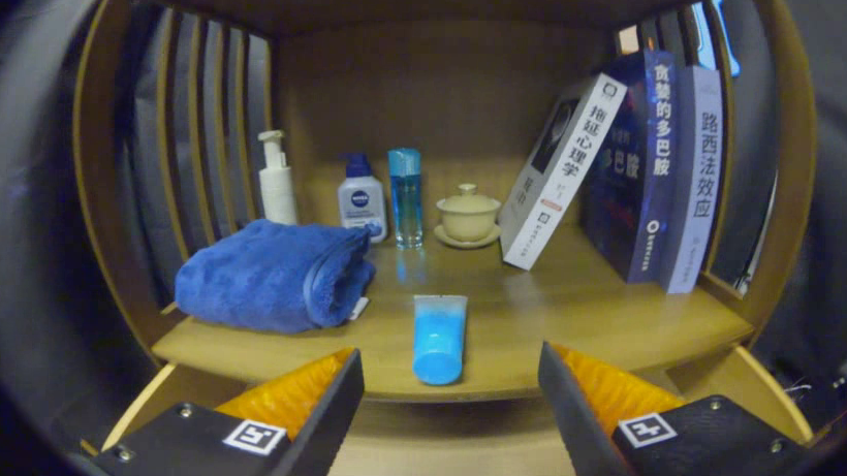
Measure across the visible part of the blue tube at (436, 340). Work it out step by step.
True size ≈ 3.2 cm
Endpoints: (413, 340), (465, 340)
Apparent size = 465 - 413 = 52 px
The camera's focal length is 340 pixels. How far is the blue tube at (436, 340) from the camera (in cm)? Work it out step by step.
Distance = focal length · true size / apparent size = 340 · 3.2 / 52 = 20.9 cm
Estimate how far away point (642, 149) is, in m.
0.276
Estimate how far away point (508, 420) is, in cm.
26.1
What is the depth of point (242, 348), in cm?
21.5
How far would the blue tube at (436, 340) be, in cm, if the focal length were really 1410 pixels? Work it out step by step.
Distance = focal length · true size / apparent size = 1410 · 3.2 / 52 = 86.8 cm
